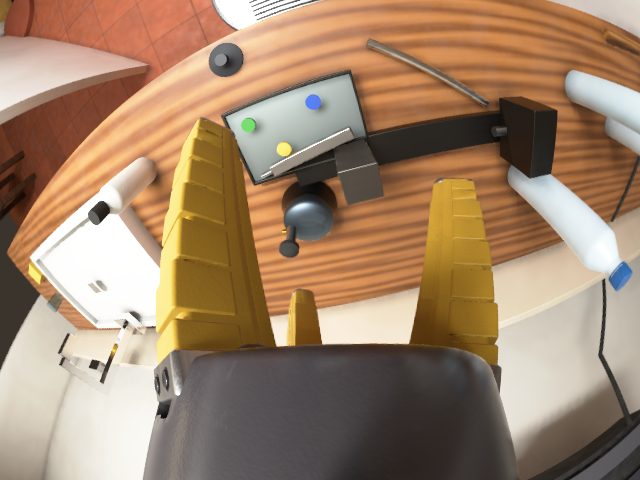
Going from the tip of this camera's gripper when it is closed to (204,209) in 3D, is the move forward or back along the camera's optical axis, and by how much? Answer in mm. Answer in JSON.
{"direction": "back", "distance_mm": 73}

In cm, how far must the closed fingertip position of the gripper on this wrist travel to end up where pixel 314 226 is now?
30.8

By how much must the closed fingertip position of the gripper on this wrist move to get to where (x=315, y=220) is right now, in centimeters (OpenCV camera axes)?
(-1.0, -2.1, 29.9)

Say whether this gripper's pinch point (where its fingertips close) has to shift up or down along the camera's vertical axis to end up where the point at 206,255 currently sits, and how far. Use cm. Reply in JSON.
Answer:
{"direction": "down", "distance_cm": 1.7}

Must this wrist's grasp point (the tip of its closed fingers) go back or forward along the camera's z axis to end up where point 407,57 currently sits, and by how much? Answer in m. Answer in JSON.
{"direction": "forward", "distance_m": 0.168}

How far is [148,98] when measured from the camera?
13.33 inches

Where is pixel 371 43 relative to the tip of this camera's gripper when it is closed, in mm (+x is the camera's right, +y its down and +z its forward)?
(75, -282, 158)

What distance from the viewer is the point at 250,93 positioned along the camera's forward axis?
0.36 m

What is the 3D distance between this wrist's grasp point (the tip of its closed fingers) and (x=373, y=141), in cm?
31.2

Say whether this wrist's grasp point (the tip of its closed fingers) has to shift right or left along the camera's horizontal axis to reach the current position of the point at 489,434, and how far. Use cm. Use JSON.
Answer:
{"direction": "right", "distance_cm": 2.2}

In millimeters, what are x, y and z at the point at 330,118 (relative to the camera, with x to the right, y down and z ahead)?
(17, -195, 373)

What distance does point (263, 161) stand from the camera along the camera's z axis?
42.0cm

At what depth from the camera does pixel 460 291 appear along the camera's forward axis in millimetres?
66

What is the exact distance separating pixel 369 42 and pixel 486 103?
0.766ft

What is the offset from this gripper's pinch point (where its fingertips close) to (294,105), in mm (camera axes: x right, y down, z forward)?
(-43, -200, 224)

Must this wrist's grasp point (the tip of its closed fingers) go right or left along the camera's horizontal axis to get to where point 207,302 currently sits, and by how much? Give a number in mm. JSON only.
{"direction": "left", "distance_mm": 26}

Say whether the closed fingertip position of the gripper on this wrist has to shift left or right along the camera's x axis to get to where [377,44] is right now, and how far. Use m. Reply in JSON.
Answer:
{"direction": "right", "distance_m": 0.084}

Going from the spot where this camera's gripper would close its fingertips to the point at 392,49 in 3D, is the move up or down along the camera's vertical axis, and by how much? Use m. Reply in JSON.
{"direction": "up", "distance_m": 0.277}
